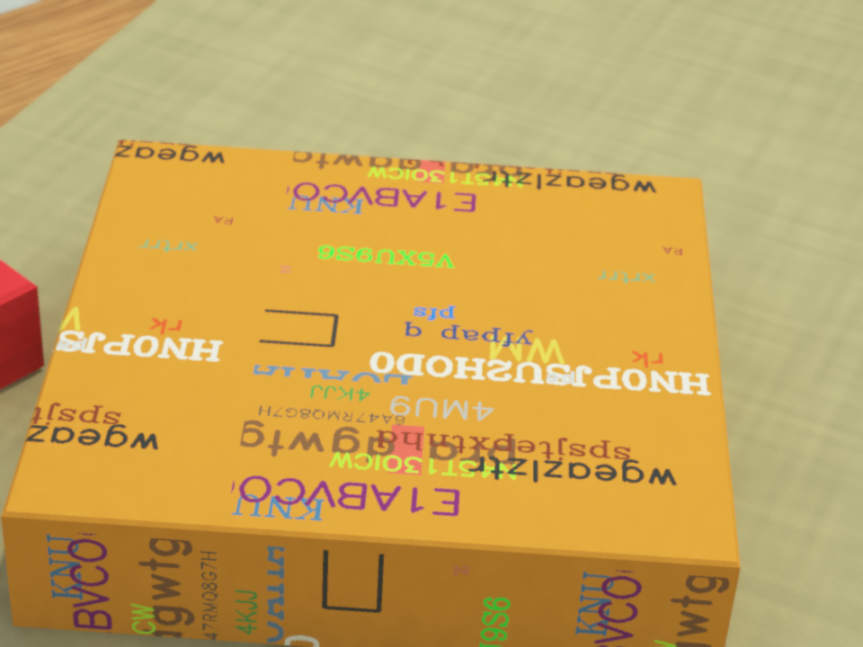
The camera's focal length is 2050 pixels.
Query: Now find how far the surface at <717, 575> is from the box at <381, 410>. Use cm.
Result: 7.9 cm
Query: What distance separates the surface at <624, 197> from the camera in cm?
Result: 49.6 cm
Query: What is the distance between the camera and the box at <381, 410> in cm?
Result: 42.9 cm
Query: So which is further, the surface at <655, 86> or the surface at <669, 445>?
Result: The surface at <655, 86>
